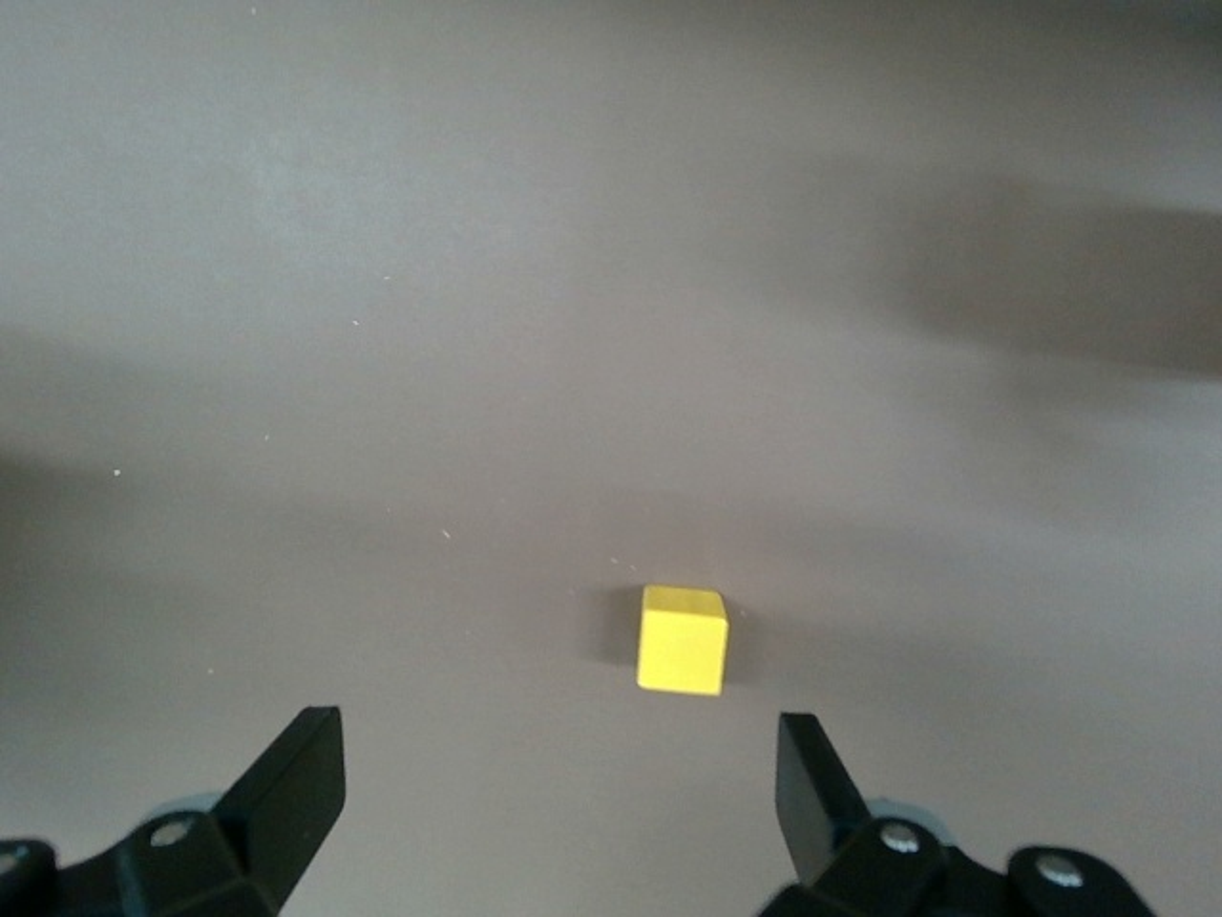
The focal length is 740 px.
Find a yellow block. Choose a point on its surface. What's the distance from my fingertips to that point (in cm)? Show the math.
Where the fingertips would meet: at (567, 730), depth ~ 16.4 cm
Yellow block: at (684, 625), depth ~ 43.5 cm
Forward = object depth - fingertip depth = 43.5 - 16.4 = 27.1 cm
Right of the fingertips ~ 5.1 cm
Down from the fingertips ~ 3.7 cm
Distance = sqrt(forward**2 + right**2 + down**2) = sqrt(27.1**2 + 5.1**2 + 3.7**2) = 27.8 cm
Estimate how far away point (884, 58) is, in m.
0.424
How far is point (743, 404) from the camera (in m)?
0.460
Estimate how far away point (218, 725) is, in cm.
51.2
